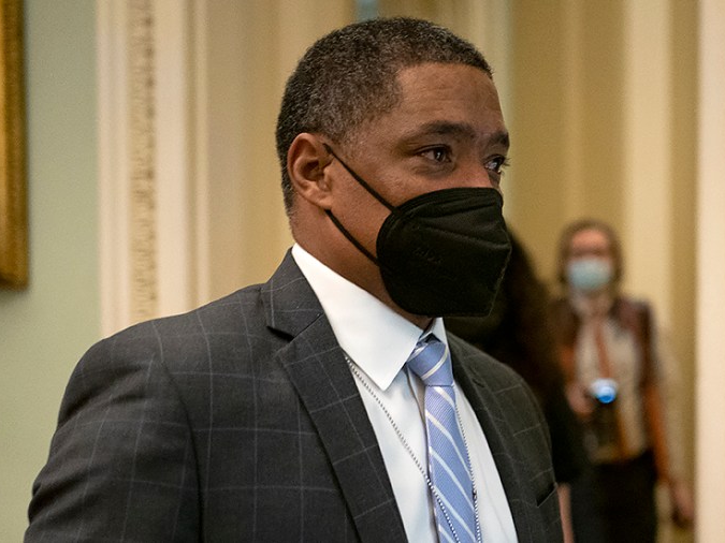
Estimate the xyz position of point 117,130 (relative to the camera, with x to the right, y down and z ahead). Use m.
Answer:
(-0.72, -0.42, 3.27)

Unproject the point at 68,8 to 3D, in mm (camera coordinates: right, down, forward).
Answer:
(-890, -798, 3354)

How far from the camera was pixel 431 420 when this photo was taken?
1501 millimetres

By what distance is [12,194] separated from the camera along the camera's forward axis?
3.34 m

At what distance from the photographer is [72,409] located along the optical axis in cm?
141

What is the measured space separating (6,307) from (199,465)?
2.31 metres

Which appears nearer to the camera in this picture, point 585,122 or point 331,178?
point 331,178

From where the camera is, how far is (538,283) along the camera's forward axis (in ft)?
10.4

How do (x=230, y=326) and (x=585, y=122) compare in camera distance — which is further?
(x=585, y=122)

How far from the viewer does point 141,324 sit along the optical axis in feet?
4.74

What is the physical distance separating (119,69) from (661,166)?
3075 millimetres

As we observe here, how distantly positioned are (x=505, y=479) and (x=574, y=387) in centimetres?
264

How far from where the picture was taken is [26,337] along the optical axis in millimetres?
3416

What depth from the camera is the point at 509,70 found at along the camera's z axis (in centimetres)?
599

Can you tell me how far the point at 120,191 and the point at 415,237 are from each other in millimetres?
1906

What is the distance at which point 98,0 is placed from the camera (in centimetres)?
330

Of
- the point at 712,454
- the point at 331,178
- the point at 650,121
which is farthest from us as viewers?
the point at 650,121

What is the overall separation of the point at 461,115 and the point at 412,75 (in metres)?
0.09

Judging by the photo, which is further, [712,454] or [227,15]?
[227,15]

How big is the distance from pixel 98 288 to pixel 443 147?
203 centimetres

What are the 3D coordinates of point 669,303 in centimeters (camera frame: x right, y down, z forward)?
(151, 16, 536)

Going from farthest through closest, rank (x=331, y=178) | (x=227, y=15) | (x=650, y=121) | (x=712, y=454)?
(x=650, y=121)
(x=227, y=15)
(x=712, y=454)
(x=331, y=178)

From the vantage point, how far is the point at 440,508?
4.69 ft
